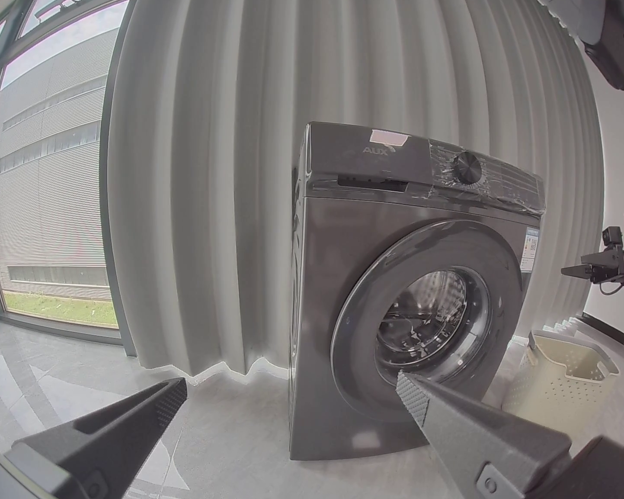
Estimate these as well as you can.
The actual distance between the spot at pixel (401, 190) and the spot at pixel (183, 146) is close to 66.3 centimetres.
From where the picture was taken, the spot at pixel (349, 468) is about 47.4 centimetres away.
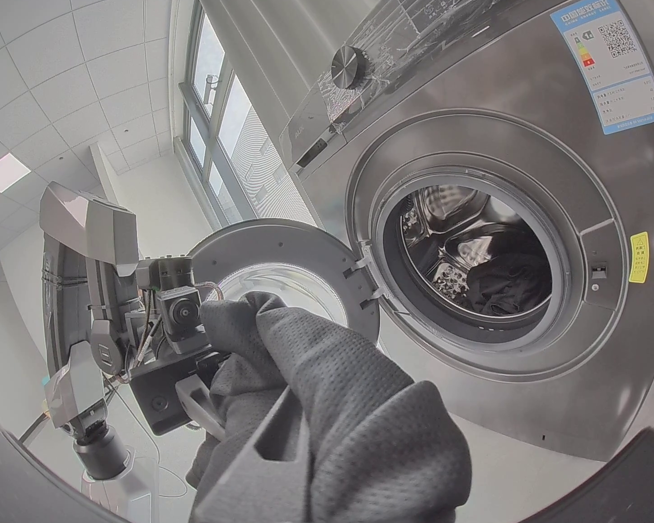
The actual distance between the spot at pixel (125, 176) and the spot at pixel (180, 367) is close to 454.2 centimetres.
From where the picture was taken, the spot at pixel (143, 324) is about 20.4 centimetres away.
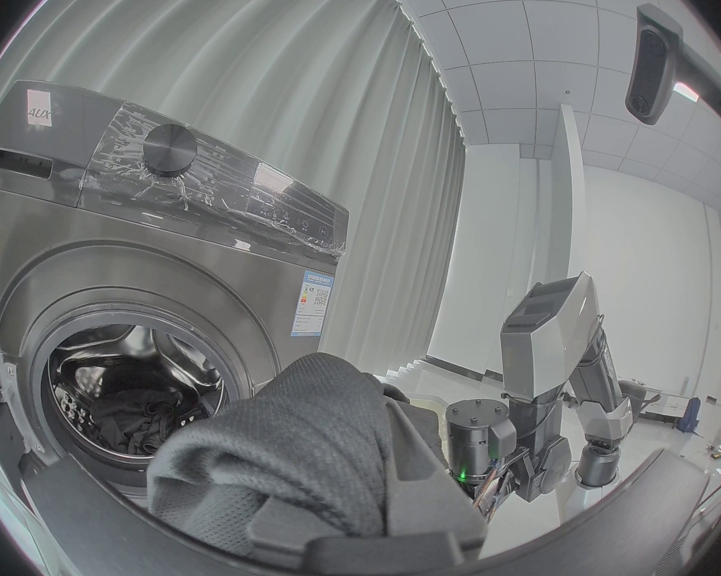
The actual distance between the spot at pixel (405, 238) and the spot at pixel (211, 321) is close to 132.8 centimetres.
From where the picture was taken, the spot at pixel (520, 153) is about 200.9 centimetres away.
